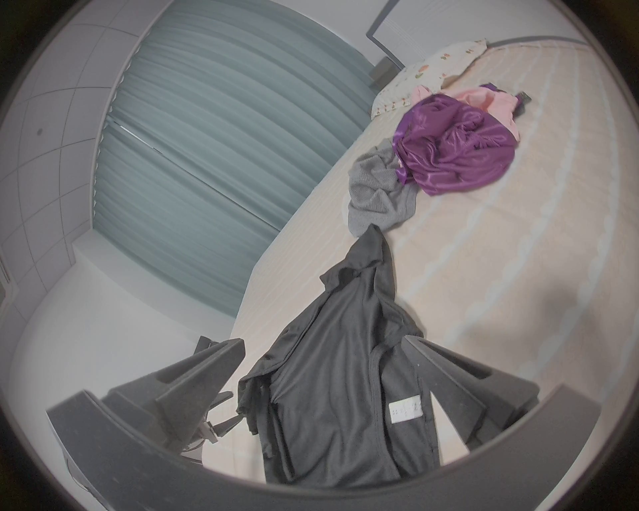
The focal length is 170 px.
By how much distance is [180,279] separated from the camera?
1.944 metres

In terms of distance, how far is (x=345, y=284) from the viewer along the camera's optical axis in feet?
0.983

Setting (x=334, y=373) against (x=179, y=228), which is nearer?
(x=334, y=373)

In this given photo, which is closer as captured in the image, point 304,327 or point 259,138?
point 304,327

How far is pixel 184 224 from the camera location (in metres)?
1.533

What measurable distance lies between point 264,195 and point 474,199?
1.543 m

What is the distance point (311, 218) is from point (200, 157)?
1.306 m

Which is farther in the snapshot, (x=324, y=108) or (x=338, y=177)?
(x=324, y=108)

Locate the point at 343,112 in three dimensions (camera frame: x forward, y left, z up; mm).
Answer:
(1133, -202, 1148)

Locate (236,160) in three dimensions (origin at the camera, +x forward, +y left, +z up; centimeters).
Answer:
(127.5, 70.7, 81.0)

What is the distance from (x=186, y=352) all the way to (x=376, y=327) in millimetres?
2708

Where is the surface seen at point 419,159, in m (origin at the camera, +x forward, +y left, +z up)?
(0.217, -0.151, 0.144)

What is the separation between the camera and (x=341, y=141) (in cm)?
126.4

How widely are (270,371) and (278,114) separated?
1.588 metres

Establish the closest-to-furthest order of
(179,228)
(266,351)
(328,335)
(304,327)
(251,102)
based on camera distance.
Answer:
(328,335)
(304,327)
(266,351)
(251,102)
(179,228)

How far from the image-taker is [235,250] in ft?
5.788

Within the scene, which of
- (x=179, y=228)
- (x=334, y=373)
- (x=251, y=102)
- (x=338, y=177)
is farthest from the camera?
(x=179, y=228)

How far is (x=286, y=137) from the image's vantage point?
1220 mm

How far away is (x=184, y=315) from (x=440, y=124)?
2.790m

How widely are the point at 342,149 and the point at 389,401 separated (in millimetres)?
1564

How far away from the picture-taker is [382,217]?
0.964 feet

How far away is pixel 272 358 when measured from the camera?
1.184 ft

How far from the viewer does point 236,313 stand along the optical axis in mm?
2368
